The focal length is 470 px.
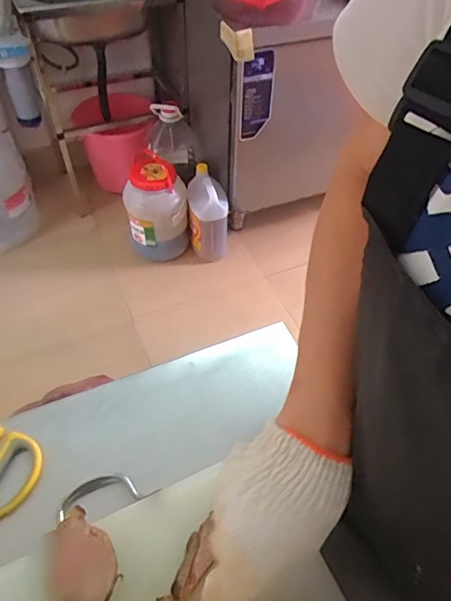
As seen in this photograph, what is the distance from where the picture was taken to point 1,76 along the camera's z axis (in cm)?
155.1

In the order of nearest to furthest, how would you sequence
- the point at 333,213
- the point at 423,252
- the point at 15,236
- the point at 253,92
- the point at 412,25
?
the point at 423,252, the point at 412,25, the point at 333,213, the point at 253,92, the point at 15,236

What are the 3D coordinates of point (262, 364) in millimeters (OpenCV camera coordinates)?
(43, 74, 541)

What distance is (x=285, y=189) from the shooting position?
5.384 feet

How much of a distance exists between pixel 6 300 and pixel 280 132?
3.391 ft

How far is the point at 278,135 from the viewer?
58.34 inches

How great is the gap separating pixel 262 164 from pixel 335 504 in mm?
1356

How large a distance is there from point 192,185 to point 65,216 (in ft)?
1.915

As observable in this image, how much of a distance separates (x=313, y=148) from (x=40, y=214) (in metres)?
1.030

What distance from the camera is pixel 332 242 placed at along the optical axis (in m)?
0.338

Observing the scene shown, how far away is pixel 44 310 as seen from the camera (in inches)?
60.24

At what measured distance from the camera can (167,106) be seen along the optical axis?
5.065 feet

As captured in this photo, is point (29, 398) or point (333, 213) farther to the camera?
point (29, 398)

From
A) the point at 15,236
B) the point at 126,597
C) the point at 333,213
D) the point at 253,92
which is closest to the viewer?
the point at 333,213

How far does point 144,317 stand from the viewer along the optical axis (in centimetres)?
156.4

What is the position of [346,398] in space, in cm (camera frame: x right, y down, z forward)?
(7.9, 6.4, 30.2)

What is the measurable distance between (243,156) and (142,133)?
0.494 metres

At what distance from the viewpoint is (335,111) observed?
5.095 ft

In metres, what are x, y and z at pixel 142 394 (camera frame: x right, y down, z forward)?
(-0.091, 0.104, 0.516)

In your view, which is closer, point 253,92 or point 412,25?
point 412,25

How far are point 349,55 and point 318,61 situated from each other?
4.161 feet

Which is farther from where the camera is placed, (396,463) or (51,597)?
(51,597)

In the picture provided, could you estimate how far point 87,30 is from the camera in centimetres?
153.0
